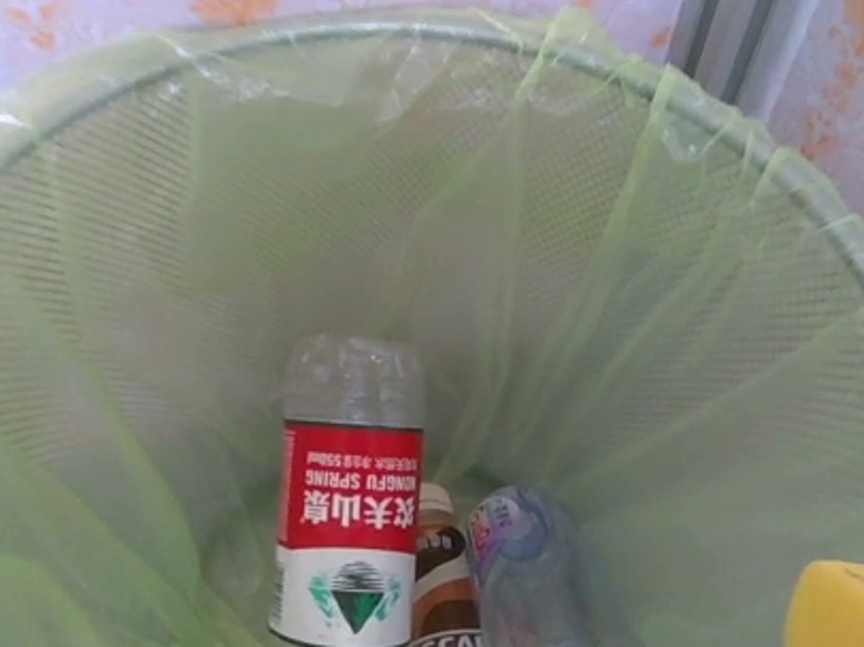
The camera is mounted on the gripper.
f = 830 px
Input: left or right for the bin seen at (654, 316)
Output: right
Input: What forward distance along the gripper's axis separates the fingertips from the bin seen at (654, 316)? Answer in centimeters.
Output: 19.7 centimeters
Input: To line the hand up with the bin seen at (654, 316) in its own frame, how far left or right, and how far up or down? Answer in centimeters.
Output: right: 10.1 centimeters; down: 6.8 centimeters
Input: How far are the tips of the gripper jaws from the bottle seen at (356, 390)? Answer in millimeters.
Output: 266 millimeters
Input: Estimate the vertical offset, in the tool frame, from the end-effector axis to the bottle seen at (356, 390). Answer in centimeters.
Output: down: 12.5 centimeters
